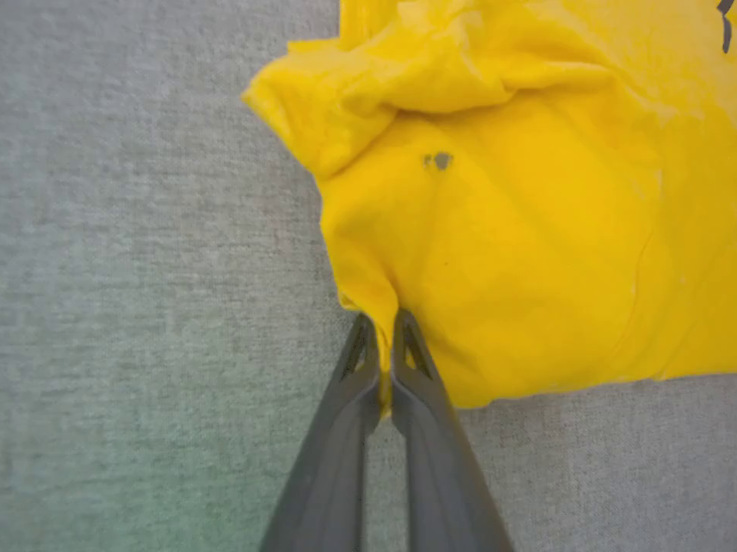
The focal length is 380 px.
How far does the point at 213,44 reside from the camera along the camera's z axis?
4.17 inches

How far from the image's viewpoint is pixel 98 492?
0.277 ft

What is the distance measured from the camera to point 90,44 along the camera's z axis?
98 millimetres

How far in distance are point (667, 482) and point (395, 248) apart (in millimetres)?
129

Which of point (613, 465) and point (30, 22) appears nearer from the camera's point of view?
point (30, 22)

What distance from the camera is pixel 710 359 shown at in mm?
125

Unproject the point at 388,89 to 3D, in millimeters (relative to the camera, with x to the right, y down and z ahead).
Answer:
(4, -42, 84)

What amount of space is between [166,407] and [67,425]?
0.064 ft

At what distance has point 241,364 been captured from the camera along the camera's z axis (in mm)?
93

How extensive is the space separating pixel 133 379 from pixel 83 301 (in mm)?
20

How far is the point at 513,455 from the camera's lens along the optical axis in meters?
0.11

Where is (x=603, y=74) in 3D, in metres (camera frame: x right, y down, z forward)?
(0.073, -0.063, 0.109)

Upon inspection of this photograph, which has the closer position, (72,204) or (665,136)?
(72,204)

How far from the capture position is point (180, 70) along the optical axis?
0.334ft

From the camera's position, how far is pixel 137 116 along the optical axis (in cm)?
9.7

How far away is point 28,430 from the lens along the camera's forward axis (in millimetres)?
83

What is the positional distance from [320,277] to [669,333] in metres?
0.12

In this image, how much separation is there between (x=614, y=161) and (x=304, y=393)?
4.59 inches

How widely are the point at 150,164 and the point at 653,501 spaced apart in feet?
0.61

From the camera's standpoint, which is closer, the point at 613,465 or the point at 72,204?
the point at 72,204

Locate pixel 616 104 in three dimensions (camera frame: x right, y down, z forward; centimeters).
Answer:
(7.9, -5.5, 11.3)
